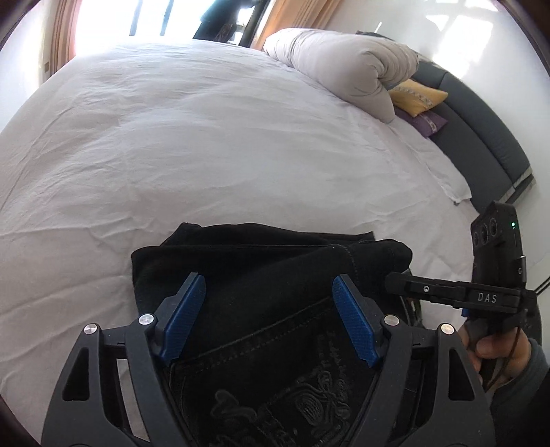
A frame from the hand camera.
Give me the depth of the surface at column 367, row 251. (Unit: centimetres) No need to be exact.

It's about 17 centimetres away.

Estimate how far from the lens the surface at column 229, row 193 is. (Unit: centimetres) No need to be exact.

Roughly 24 centimetres.

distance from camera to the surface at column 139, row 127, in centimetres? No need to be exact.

Approximately 24 centimetres.

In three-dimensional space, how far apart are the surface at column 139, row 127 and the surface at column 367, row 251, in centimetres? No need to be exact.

That's roughly 32 centimetres.

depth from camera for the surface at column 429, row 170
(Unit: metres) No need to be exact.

About 0.86 metres.

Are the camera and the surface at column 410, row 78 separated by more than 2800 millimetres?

No.

